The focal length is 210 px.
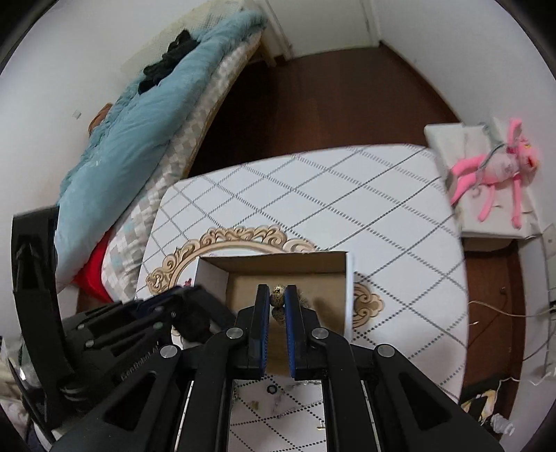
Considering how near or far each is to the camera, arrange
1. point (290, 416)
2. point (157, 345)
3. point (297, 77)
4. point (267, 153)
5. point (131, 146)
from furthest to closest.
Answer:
1. point (297, 77)
2. point (267, 153)
3. point (131, 146)
4. point (290, 416)
5. point (157, 345)

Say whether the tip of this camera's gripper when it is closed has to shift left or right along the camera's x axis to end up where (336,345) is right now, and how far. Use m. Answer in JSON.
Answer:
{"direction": "right", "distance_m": 0.020}

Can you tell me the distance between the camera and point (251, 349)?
71mm

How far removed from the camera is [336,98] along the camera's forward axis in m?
1.018

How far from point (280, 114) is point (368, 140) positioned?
560mm

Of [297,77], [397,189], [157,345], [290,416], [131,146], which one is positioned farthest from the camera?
[297,77]

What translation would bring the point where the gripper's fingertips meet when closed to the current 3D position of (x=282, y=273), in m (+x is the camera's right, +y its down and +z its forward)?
(0.006, 0.010, 0.135)

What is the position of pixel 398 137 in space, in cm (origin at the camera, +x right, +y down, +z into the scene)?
(55.2, -44.3, 78.1)

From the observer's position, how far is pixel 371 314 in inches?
8.38

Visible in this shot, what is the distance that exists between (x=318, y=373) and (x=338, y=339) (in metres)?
0.015

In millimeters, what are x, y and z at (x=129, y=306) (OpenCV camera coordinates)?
(-128, 62, 148)

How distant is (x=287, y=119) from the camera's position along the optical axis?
42.14 inches

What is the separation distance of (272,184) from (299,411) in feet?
1.076

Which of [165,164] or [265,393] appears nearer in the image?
[265,393]

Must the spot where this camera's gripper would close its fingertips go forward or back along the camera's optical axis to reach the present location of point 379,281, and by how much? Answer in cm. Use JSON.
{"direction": "forward", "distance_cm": 9.5}

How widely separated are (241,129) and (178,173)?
807 mm

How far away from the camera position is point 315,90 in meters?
1.119

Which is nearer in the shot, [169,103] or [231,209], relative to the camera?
[231,209]

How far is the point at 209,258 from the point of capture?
0.246 meters

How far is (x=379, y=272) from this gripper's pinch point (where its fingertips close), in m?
0.155

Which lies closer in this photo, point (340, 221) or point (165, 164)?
point (340, 221)

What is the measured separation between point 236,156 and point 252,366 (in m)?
1.141

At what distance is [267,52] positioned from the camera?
1.373 meters

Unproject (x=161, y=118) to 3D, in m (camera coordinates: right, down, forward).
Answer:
(-0.317, -0.324, 0.461)

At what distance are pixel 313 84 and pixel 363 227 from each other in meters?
1.353

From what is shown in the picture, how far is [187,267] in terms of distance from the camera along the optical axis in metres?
0.335

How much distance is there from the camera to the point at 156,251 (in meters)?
0.381
